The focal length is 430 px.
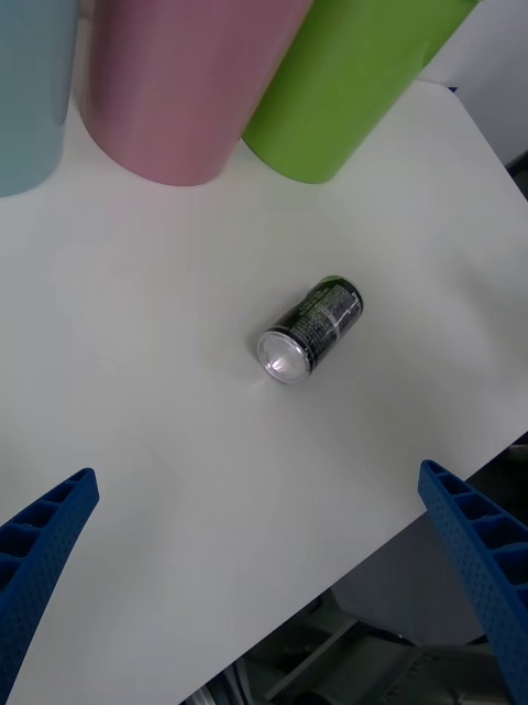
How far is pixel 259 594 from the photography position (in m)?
0.299

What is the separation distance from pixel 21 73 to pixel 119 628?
31.6 cm

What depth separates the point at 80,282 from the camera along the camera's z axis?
312 mm

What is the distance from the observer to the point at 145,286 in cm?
33.8

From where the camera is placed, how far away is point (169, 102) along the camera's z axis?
31.4cm

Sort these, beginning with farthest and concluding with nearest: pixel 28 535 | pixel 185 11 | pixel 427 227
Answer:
pixel 427 227 → pixel 185 11 → pixel 28 535

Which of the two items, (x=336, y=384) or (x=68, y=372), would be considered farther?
(x=336, y=384)

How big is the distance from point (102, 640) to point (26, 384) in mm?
157

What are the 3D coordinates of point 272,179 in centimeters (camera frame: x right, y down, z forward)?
(1.1, -19.0, 46.5)

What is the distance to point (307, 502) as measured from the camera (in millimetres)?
340

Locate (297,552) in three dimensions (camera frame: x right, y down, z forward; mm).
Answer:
(26, 148, 323)

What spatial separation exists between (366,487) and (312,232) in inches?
10.28

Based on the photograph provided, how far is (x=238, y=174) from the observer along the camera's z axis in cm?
44.2

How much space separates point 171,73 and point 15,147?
11.4 cm

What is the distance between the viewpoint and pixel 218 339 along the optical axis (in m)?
0.349

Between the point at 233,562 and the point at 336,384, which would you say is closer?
the point at 233,562

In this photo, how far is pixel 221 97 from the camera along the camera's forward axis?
32.2cm

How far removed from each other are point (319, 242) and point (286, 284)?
0.084 meters

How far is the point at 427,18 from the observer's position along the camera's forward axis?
346mm

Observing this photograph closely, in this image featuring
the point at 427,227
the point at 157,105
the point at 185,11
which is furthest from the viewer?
the point at 427,227

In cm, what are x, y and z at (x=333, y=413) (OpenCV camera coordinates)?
(6.3, 5.2, 38.3)

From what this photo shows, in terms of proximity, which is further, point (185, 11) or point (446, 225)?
point (446, 225)

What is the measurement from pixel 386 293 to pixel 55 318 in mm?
340
